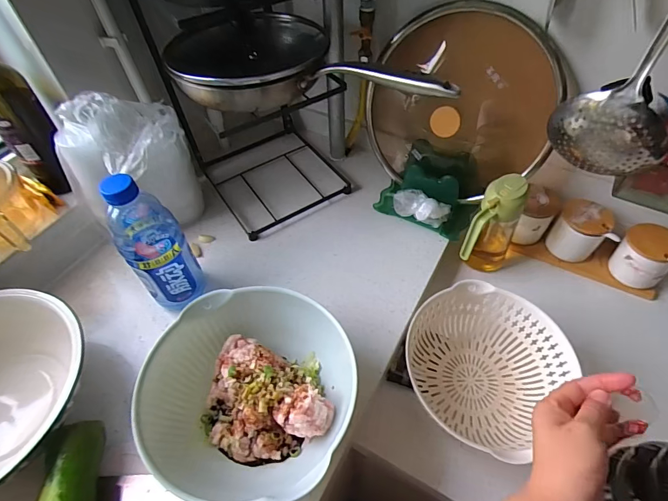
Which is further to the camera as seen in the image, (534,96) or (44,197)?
(534,96)

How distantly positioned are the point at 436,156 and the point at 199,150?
1.579ft

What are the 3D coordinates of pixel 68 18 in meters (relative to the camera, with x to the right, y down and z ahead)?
(-0.384, -0.336, 0.571)

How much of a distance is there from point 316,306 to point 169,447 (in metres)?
0.24

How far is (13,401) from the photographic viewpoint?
0.62 metres

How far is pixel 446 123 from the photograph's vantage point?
63.9 centimetres

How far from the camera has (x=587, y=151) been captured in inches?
22.55

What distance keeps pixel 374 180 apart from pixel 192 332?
468 mm

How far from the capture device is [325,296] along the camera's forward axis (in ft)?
2.10

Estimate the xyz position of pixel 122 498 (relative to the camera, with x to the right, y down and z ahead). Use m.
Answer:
(-0.247, 0.289, 0.461)

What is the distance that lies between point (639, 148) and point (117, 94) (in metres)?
0.80

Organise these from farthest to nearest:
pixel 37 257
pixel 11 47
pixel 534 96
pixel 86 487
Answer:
1. pixel 534 96
2. pixel 37 257
3. pixel 11 47
4. pixel 86 487

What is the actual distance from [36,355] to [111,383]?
0.416 ft

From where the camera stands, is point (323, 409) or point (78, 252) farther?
point (78, 252)

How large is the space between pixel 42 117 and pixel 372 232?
1.892 feet

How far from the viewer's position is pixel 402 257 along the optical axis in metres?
0.69

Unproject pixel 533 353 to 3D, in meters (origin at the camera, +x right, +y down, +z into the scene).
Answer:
(0.297, 0.154, 0.591)

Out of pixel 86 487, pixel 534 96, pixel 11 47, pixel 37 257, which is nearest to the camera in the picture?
pixel 86 487

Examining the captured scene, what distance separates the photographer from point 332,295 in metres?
0.64

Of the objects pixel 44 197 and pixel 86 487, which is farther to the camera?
pixel 44 197

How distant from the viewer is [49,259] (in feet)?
2.29

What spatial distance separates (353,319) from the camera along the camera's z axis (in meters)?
0.61

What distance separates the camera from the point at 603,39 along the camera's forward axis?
1.815 ft
